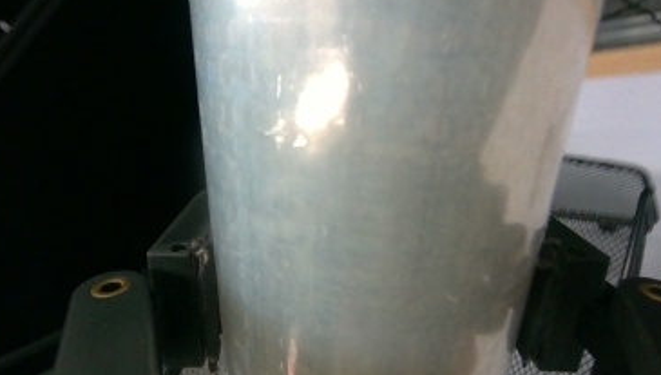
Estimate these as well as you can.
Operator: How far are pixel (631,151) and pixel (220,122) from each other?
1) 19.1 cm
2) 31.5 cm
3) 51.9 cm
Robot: 2
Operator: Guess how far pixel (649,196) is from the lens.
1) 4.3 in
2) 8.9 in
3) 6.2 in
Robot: 2
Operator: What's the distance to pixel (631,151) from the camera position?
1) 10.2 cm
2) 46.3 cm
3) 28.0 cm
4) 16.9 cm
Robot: 3
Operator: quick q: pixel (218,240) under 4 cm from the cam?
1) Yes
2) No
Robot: 2
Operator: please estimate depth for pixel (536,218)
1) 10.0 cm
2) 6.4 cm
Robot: 2
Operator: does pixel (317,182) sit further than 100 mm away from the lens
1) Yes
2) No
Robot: 2
